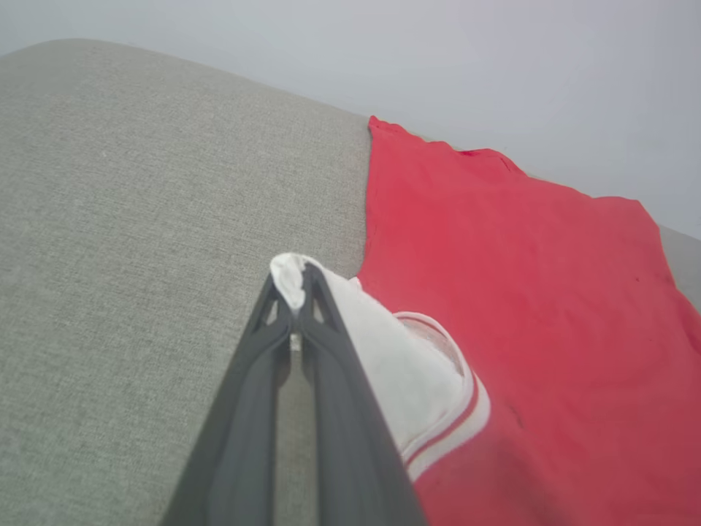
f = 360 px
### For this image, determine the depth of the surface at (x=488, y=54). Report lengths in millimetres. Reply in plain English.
The surface at (x=488, y=54) has a depth from the camera of 558 mm.

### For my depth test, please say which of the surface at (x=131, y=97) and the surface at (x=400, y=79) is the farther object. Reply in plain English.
For the surface at (x=131, y=97) versus the surface at (x=400, y=79), the deeper object is the surface at (x=400, y=79).

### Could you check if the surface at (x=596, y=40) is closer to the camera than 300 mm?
No

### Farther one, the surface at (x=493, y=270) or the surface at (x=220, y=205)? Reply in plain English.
Depth comparison of the surface at (x=493, y=270) and the surface at (x=220, y=205): the farther is the surface at (x=493, y=270).

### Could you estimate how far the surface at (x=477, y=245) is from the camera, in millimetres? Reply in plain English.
Along the camera's viewing axis, the surface at (x=477, y=245) is 316 mm out.

